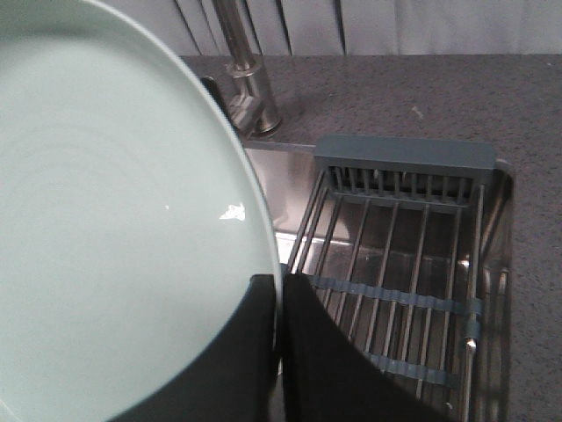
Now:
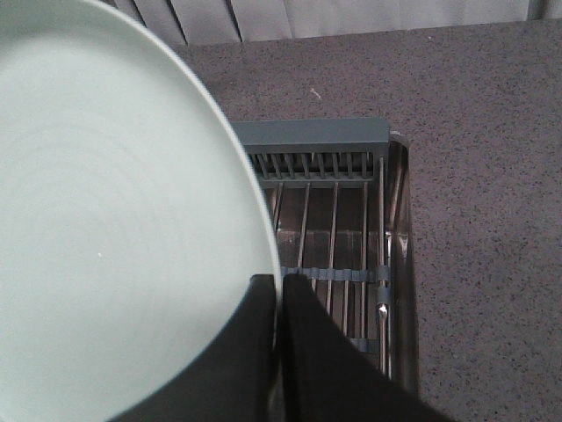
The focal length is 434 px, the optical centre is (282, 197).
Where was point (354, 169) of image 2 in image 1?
[449, 193]
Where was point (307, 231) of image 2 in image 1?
[391, 252]
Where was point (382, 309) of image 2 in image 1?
[470, 343]
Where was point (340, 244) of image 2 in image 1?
[426, 269]
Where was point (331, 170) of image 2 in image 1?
[423, 191]
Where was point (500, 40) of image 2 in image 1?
out of view
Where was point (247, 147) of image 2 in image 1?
[337, 159]
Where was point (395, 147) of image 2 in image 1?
[498, 175]
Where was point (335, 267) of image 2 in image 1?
[418, 293]
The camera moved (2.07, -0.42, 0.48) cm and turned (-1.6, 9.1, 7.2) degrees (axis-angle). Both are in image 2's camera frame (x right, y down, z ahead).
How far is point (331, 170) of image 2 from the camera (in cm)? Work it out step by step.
Match in image 1: (423, 191)
Lens distortion: small
With the camera's turn undone = (423, 191) rotated by (1.6, -9.1, -7.2) degrees = (348, 167)
Parallax in x = 348 - 331 = 17 px
Pixels from centre = 348 - 282 = 66 px
Depth = (focal length * move right - pixels from centre * move ahead) / parallax = (434 * 2.07 - 66 * 0.48) / 17 = (898.38 - 31.68) / 17 = 866.7 / 17 = 51.0 cm
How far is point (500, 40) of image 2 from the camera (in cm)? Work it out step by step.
Match in image 1: out of view, so can't triangulate
Estimated depth ≈ 51.6 cm
